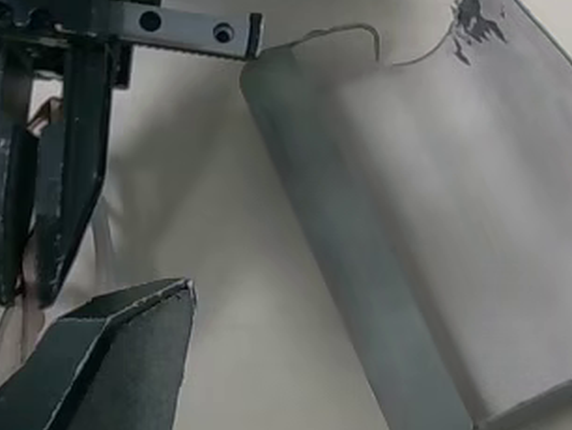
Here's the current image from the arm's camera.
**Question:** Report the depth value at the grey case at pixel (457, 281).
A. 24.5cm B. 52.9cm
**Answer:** A

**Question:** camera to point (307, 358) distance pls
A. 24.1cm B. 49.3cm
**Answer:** A

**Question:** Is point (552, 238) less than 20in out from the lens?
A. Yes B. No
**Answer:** A

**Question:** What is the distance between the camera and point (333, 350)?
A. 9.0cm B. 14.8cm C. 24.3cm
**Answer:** C

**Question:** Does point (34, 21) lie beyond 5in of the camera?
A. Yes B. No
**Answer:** A

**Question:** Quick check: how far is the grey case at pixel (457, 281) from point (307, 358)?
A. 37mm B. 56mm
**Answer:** B

